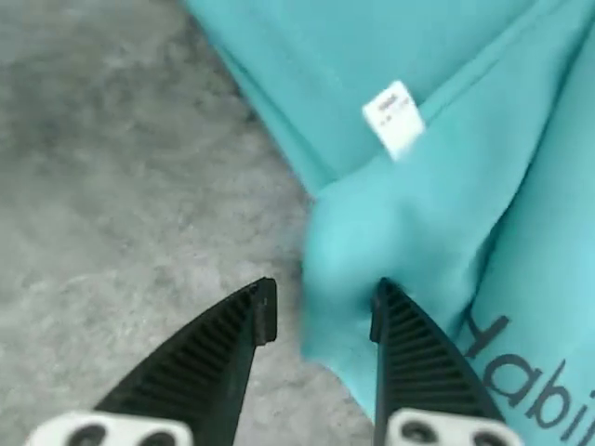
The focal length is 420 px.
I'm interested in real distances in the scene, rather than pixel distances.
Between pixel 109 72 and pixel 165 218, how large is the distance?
0.047 m

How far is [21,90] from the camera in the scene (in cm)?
12.5

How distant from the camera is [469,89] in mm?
131

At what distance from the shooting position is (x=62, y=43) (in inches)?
4.81

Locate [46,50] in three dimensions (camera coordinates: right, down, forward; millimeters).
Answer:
(-71, -49, 122)

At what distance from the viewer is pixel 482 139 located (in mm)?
134

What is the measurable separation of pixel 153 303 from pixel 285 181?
0.062m

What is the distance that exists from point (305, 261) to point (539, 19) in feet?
0.337

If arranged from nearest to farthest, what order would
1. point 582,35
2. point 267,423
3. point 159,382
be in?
point 159,382, point 582,35, point 267,423

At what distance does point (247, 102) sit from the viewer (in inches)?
5.22

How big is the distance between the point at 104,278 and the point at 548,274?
14.2cm

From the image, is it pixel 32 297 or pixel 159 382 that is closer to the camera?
pixel 159 382

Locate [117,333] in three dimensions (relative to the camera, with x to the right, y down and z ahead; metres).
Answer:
(-0.062, 0.040, 0.149)

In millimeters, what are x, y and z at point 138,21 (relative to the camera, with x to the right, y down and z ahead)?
(-45, -57, 122)

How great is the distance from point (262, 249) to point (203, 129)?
0.044 metres

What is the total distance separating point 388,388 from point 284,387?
0.081 metres

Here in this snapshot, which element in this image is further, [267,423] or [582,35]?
[267,423]

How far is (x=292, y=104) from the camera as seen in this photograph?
13.3 centimetres

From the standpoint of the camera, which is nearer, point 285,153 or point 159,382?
point 159,382

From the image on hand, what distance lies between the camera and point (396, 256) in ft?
0.463

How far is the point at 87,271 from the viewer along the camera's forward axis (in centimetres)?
14.2

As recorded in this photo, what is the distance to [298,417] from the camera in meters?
0.163

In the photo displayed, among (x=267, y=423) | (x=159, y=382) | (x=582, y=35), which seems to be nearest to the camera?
(x=159, y=382)
